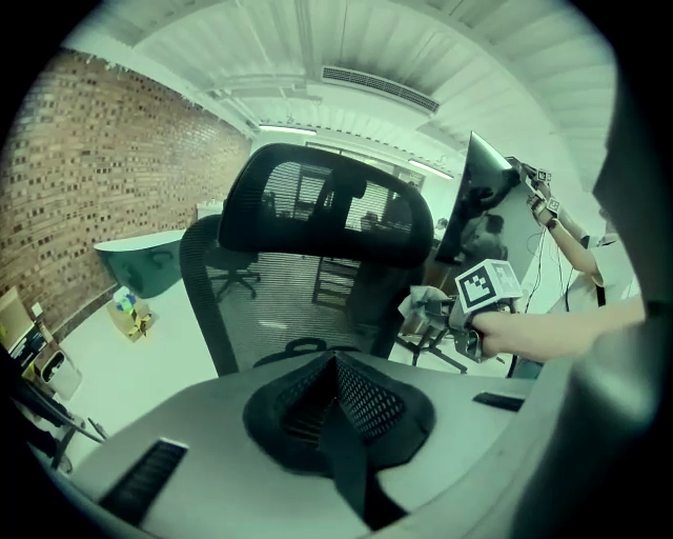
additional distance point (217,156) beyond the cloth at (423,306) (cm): 169
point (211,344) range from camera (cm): 23
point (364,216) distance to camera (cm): 24
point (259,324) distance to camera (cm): 26
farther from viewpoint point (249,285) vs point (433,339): point (433,339)
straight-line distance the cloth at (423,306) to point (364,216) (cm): 26
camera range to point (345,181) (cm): 21
